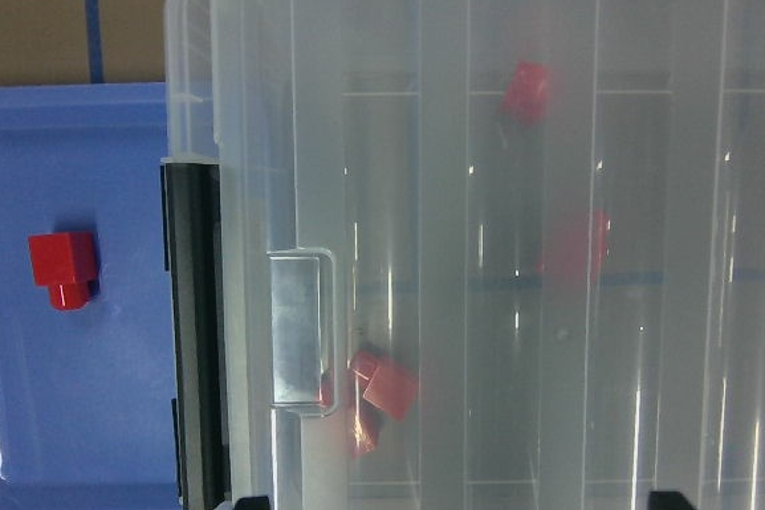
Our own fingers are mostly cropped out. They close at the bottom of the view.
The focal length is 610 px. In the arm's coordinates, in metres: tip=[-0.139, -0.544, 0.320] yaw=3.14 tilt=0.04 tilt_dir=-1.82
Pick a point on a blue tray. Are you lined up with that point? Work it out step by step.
Blue tray: pixel (76, 383)
Going straight down, the gripper lands at: (423, 328)
Error right in the image ≈ -0.275 m
Error up in the image ≈ -0.037 m
Image right, in the arm's axes = (cos(yaw), sin(yaw)) = (cos(3.14), sin(3.14)) = (-1.000, 0.002)
Image up, in the arm's axes = (-sin(yaw), cos(yaw)) = (-0.002, -1.000)
Move = error right × image right + error up × image up = -0.275 × (-1.000, 0.002) + (-0.037) × (-0.002, -1.000) = (0.275, 0.036) m
New position = tip + move = (-0.139, -0.544) + (0.275, 0.036) = (0.136, -0.508) m
Length of the move = √(0.275² + 0.036²) = 0.277 m
Lined up (within 0.02 m)? 0.277 ≥ 0.02, so no
